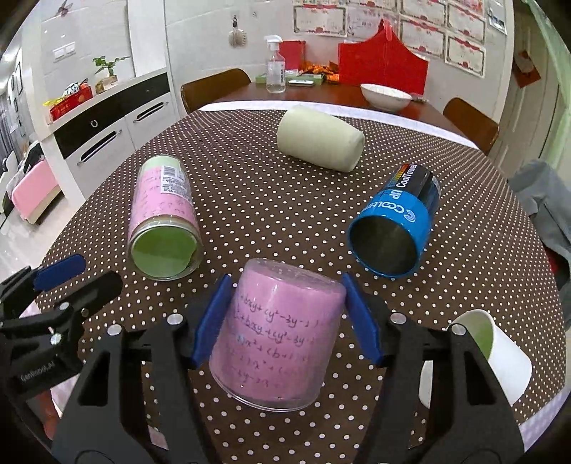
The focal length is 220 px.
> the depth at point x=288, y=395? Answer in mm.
76
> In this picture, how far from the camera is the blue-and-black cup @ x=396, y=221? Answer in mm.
144
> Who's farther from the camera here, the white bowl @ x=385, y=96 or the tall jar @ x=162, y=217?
white bowl
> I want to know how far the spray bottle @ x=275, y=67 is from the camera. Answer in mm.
615
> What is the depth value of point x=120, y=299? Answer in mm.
163
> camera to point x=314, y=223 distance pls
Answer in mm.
232
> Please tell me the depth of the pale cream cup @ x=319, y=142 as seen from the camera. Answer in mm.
266
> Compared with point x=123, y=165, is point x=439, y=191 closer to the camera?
yes
